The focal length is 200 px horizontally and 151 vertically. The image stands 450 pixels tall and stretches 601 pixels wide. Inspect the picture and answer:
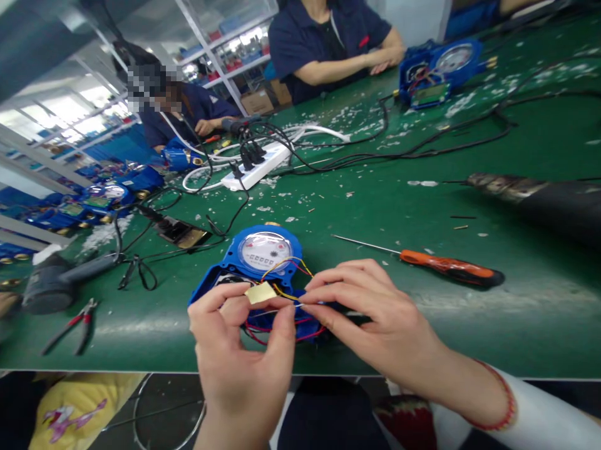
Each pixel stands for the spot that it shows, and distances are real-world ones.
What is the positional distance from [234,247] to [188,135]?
3.794 feet

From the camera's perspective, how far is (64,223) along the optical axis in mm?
590

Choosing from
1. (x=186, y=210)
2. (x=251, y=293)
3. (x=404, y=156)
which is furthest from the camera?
(x=186, y=210)

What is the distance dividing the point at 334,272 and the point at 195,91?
1277 millimetres

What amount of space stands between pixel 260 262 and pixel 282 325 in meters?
0.10

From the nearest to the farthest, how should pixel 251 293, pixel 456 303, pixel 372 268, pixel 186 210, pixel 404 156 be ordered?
pixel 251 293, pixel 372 268, pixel 456 303, pixel 404 156, pixel 186 210

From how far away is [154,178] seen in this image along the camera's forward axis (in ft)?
2.21

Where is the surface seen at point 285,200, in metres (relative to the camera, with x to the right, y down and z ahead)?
(-0.033, -0.070, 0.424)

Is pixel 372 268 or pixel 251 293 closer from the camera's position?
pixel 251 293

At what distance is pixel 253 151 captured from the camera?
51.2 cm

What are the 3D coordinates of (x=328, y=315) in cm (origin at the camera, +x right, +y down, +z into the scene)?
(2.1, 9.6, 16.1)

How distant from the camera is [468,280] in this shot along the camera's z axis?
223 mm

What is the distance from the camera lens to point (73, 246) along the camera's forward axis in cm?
60.7

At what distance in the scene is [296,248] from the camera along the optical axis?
0.769ft

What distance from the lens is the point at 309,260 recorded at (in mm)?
299

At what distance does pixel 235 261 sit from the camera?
207 mm

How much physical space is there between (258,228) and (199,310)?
0.13 m

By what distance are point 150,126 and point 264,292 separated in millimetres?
1318

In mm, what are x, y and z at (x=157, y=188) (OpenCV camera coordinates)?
(-570, -195, 723)

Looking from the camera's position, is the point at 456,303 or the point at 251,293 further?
the point at 456,303

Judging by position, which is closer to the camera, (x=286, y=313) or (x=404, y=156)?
(x=286, y=313)

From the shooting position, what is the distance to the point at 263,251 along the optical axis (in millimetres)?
233

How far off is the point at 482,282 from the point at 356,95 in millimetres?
903
